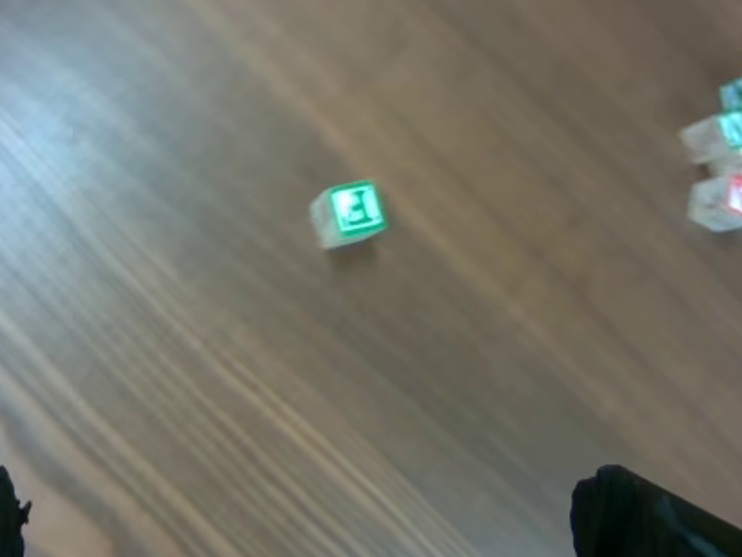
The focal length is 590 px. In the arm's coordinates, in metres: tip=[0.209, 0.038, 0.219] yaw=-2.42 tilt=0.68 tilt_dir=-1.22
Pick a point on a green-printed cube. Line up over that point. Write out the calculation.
Green-printed cube: pixel (347, 209)
Where the gripper would land: (180, 420)
Error right in the picture ≈ 0.085 m
Error up in the picture ≈ 0.117 m
Picture right, in the arm's axes = (cos(yaw), sin(yaw)) = (cos(-2.42), sin(-2.42)) = (-0.751, -0.661)
Picture up, in the arm's axes = (-sin(yaw), cos(yaw)) = (0.661, -0.751)
Move = error right · picture right + error up · picture up = 0.085 · (-0.751, -0.661) + 0.117 · (0.661, -0.751) = (0.014, -0.144) m
New position = tip + move = (0.209, 0.038) + (0.014, -0.144) = (0.223, -0.106) m
Length of the move = √(0.014² + (-0.144)²) = 0.145 m
Lined up before the move (within 0.02 m)? 0.145 ≥ 0.02, so no
